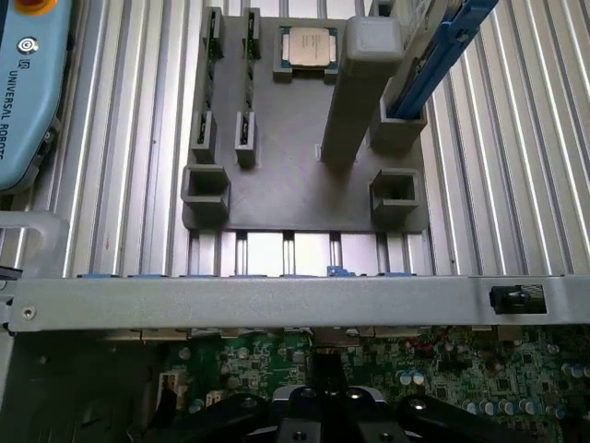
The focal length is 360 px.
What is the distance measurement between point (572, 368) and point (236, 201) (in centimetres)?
28.3

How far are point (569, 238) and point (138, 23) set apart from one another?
0.452 metres

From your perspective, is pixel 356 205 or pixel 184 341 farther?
pixel 356 205

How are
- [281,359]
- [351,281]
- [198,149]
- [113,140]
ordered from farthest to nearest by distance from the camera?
[113,140]
[198,149]
[281,359]
[351,281]

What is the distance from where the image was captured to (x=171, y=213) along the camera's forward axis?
0.307m

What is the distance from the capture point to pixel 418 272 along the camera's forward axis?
30.1cm

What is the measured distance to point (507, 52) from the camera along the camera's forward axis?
0.369 metres

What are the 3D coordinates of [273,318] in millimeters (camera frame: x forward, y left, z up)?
(121, 7, -31)

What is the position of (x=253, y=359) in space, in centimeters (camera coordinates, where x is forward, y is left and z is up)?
(26.1, 2.9, -9.6)

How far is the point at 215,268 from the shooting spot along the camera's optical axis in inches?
11.63

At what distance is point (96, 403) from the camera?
17.3 centimetres

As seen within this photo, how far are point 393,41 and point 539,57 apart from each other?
0.280m

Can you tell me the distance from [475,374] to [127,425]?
0.767 feet

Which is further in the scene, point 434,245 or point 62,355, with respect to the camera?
point 434,245

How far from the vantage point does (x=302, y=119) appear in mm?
330

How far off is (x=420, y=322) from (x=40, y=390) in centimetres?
14.1

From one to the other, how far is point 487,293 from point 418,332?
4.5cm

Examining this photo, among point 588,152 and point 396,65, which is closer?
point 396,65

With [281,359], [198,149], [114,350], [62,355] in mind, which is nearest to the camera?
[62,355]

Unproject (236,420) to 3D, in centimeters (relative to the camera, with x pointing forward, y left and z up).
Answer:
(9.4, 1.5, -5.1)

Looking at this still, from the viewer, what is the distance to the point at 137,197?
31.0 cm

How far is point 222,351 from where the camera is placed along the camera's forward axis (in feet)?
0.858

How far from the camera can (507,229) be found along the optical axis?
313 mm
